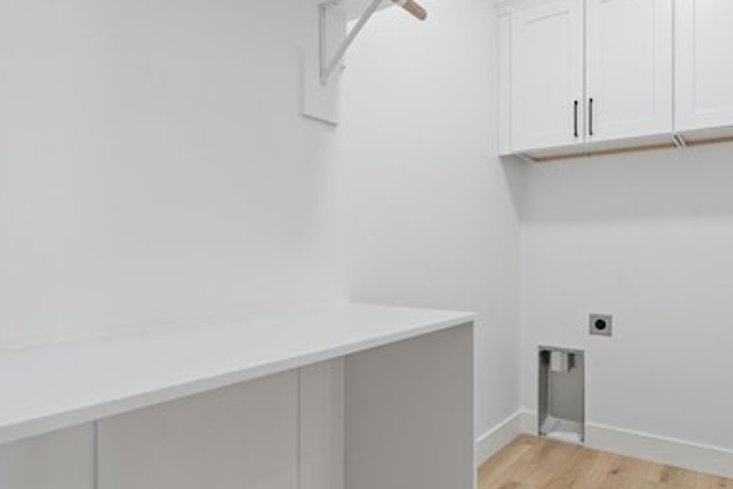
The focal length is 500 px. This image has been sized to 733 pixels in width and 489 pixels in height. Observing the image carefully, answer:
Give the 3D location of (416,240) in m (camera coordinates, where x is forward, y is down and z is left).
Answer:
(1.78, -0.01, -0.19)

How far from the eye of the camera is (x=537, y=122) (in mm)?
2184

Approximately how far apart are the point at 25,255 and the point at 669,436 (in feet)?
7.60

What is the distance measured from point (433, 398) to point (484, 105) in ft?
4.69

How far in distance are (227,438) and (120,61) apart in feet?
2.65

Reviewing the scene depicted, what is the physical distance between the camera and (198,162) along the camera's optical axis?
1.13 m

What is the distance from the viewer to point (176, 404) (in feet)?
3.54

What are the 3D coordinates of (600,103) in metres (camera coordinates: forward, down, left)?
(2.01, -0.59, -0.99)

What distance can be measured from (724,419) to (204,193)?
2.13 m

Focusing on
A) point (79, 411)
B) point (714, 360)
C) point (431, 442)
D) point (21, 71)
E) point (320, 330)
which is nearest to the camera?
point (79, 411)

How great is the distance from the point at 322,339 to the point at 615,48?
71.3 inches

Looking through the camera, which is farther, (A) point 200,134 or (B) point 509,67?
(B) point 509,67

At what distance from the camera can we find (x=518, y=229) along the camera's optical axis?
8.08 feet

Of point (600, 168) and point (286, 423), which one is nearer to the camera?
point (286, 423)

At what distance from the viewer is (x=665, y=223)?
2060mm

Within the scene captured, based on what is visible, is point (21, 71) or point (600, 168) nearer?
point (21, 71)

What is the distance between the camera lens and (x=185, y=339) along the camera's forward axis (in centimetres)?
98

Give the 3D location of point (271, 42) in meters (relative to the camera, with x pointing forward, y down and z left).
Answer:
(1.27, -0.49, 0.22)

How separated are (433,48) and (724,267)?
4.85ft

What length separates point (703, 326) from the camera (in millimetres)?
1962

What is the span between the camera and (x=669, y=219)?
6.73 ft

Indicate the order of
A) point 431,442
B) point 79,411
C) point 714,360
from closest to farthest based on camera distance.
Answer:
point 79,411, point 431,442, point 714,360

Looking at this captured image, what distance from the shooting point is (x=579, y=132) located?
2059 millimetres
